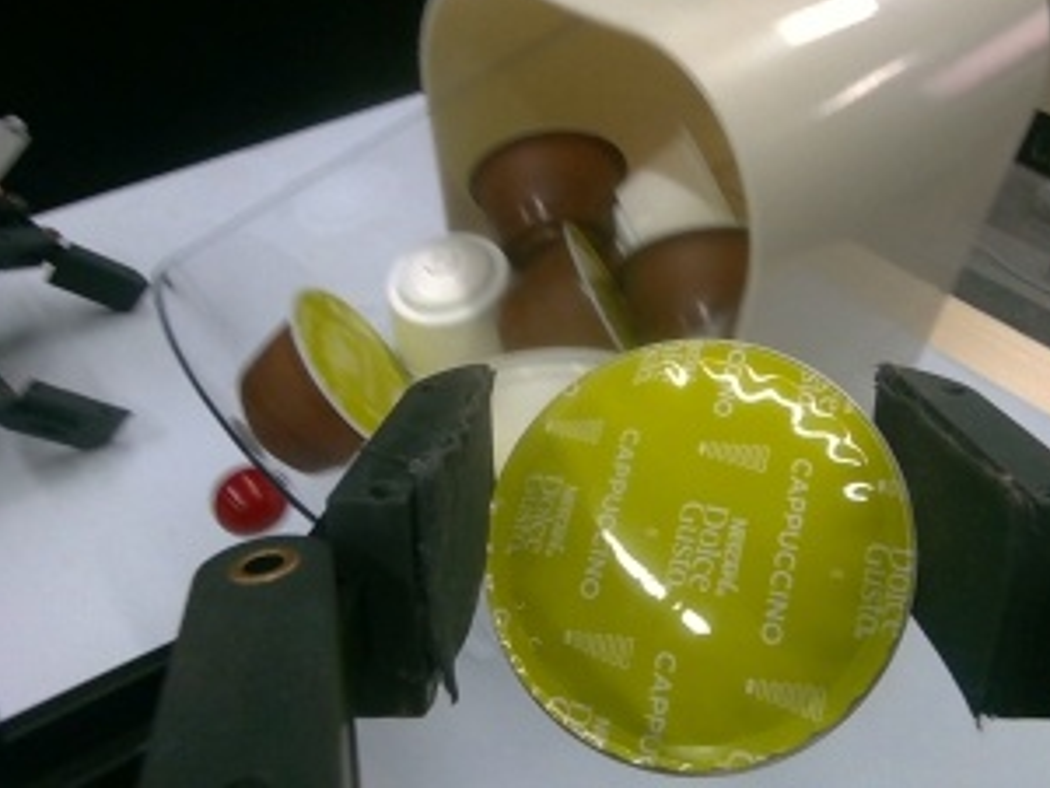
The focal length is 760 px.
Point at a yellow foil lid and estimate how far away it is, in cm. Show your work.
Pixel: (701, 541)
Edge pixels: (491, 556), (915, 556)
Size in pixels = 915 - 491 = 424 px
Physical size ≈ 4.9 cm
Depth = focal length × physical size / size in pixels = 760 × 4.9 / 424 = 8.8 cm
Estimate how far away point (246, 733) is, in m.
0.048
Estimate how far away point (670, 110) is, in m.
0.248
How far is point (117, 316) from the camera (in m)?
0.393
